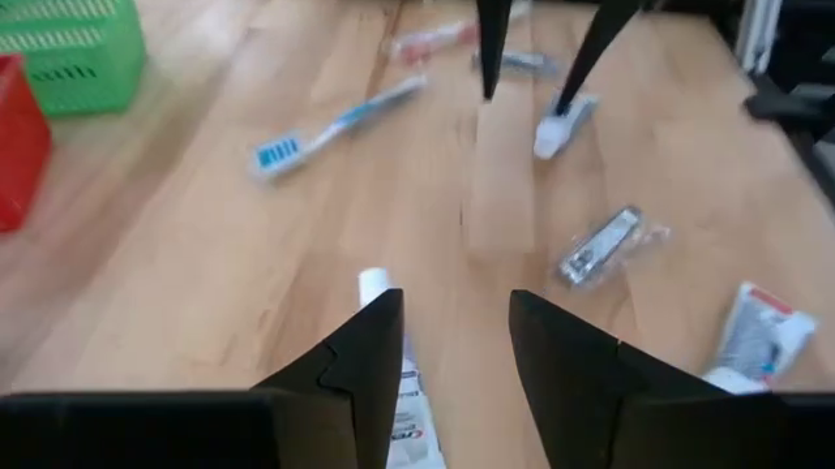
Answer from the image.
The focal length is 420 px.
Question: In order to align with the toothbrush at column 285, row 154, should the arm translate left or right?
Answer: left

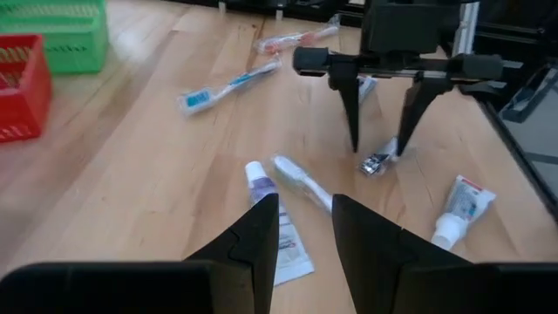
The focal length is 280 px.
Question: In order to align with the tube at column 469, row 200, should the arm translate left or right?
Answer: right

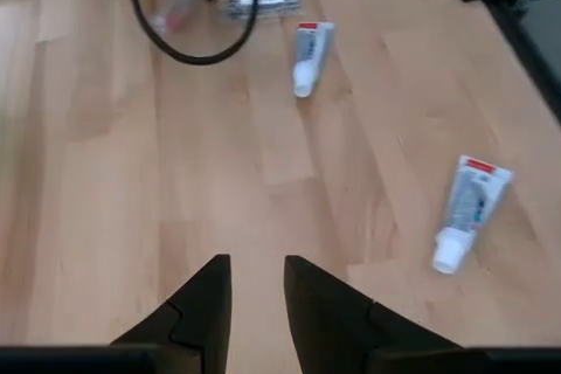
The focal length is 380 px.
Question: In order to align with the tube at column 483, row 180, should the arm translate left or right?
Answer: right

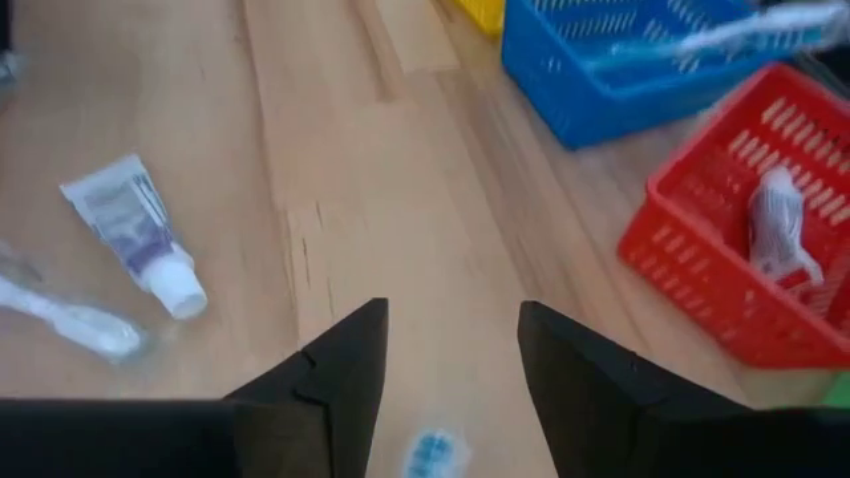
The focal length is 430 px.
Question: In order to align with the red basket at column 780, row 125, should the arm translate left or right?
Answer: right

